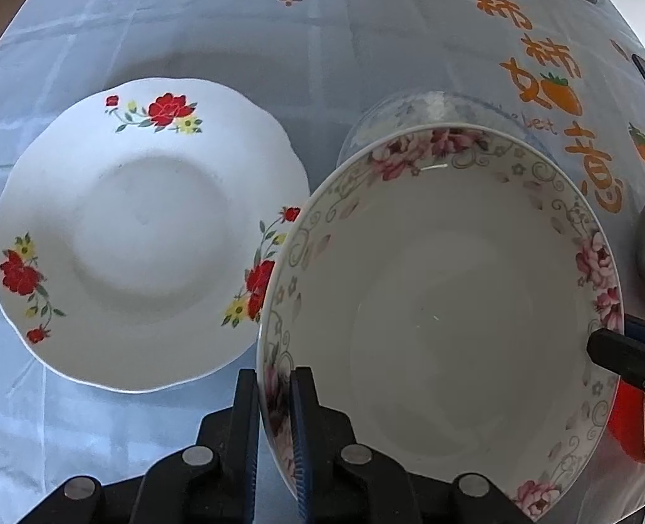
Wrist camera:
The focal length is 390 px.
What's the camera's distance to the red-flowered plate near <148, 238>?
19.7 centimetres
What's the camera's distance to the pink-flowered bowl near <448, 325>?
15.4 centimetres
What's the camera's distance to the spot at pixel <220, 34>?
25.4 centimetres
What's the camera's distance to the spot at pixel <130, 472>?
16.0 centimetres
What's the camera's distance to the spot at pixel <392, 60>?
27.1 centimetres
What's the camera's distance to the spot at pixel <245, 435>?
8.3 centimetres
